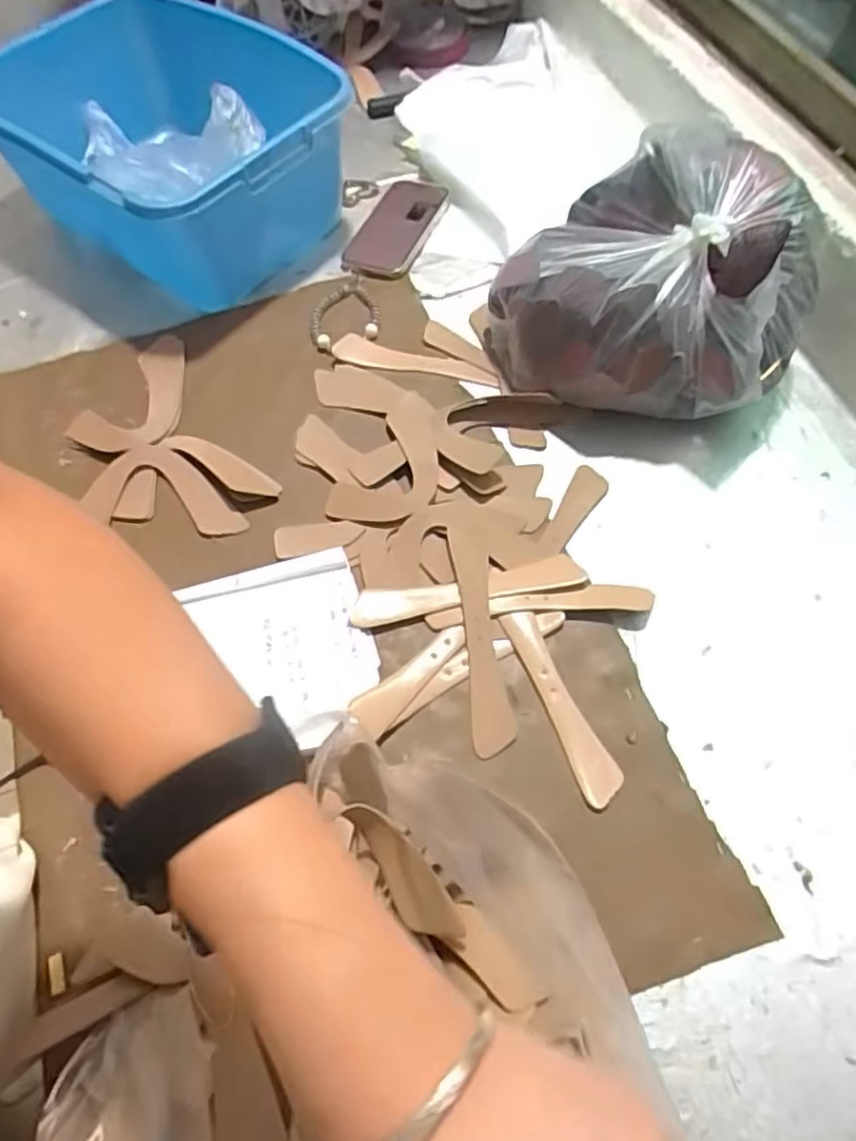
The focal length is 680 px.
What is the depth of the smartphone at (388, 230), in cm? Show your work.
Edge pixels: (424, 182), (367, 277)
Real size across the line of sight ≈ 12.7 cm
Size in pixels = √((424 - 367)² + (277 - 182)²) = 111 px
Distance from the camera = focal length × real size / size in pixels = 680 × 12.7 / 111 = 77.8 cm
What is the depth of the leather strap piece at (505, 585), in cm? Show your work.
Edge pixels: (350, 613), (577, 565)
Real size across the line of sight ≈ 19.4 cm
Size in pixels = √((577 - 350)² + (613 - 565)²) = 232 px
Distance from the camera = focal length × real size / size in pixels = 680 × 19.4 / 232 = 56.9 cm
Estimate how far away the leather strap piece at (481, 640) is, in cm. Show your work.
Edge pixels: (464, 523), (493, 756)
Real size across the line of sight ≈ 19.1 cm
Size in pixels = √((493 - 464)² + (756 - 523)²) = 235 px
Distance from the camera = focal length × real size / size in pixels = 680 × 19.1 / 235 = 55.3 cm
